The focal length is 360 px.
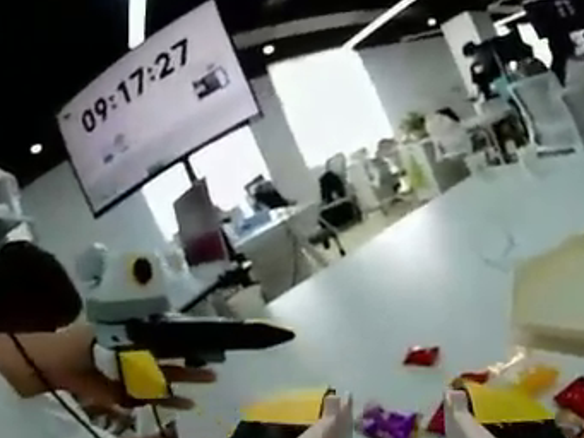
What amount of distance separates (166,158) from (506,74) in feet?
12.536

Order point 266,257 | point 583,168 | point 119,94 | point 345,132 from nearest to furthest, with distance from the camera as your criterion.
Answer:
point 583,168 → point 119,94 → point 266,257 → point 345,132

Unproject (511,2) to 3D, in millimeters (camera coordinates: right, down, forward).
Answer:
(3433, -3805, 4530)

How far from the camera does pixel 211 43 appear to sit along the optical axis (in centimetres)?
83.8

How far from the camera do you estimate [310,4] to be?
4.125 m

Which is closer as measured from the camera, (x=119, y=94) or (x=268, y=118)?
(x=119, y=94)

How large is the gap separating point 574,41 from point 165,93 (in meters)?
2.649

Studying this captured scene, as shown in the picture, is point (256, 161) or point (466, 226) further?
point (256, 161)

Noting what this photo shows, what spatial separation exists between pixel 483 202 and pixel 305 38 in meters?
5.214

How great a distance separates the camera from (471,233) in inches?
26.66

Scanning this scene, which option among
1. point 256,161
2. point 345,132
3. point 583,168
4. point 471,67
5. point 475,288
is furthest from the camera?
point 345,132

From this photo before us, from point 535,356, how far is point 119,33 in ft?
12.516

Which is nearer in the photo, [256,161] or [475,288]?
[475,288]

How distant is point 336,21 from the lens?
14.951 ft

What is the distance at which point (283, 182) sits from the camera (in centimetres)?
525.5

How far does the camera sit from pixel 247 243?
235.6 centimetres

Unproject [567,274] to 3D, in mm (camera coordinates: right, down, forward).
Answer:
(345, 74, 360)

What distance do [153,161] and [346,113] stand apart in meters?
4.982

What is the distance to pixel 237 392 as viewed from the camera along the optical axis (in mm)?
535

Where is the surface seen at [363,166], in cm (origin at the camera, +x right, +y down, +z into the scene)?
(96.0, -70.8, 480.3)

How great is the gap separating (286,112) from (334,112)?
0.773m

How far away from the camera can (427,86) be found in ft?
18.435

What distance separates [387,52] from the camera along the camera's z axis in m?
5.527
